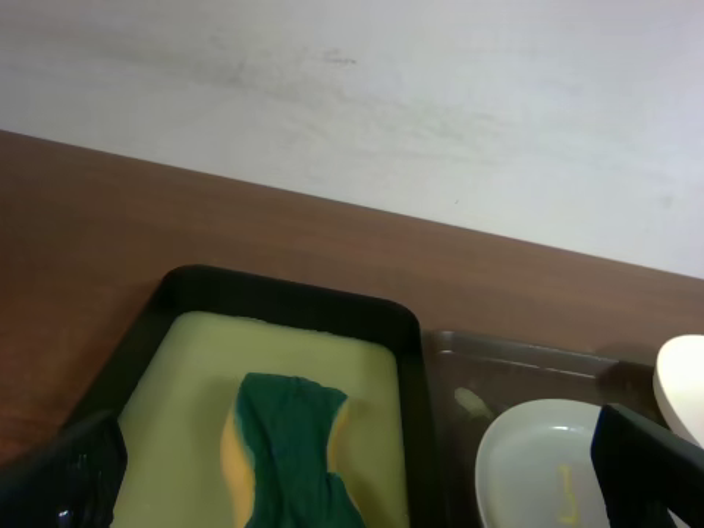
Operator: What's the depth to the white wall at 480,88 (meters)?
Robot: 0.556 meters
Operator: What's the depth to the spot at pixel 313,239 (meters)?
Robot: 0.531 meters
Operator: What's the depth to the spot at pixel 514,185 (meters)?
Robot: 0.615 meters
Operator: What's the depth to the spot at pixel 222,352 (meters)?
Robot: 0.343 meters
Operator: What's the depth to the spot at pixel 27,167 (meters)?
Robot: 0.535 meters
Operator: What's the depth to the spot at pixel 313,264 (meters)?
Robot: 0.487 meters
